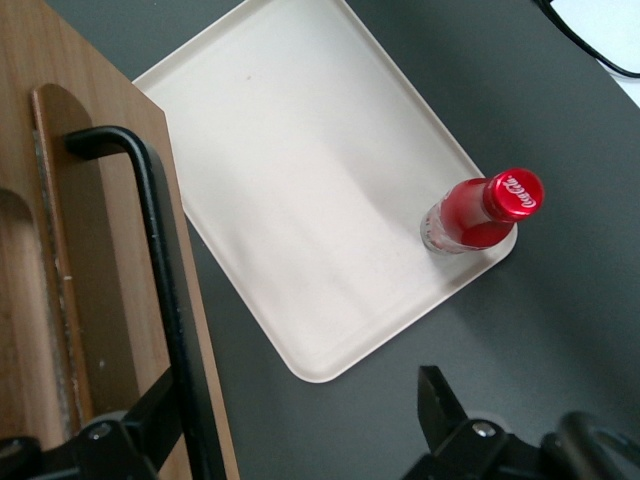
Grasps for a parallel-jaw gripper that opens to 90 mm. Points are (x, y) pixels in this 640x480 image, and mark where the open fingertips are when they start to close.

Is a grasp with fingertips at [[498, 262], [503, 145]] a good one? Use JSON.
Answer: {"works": true}

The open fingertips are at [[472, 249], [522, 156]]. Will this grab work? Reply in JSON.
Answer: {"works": true}

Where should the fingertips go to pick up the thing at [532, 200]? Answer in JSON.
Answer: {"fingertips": [[479, 166], [515, 240]]}

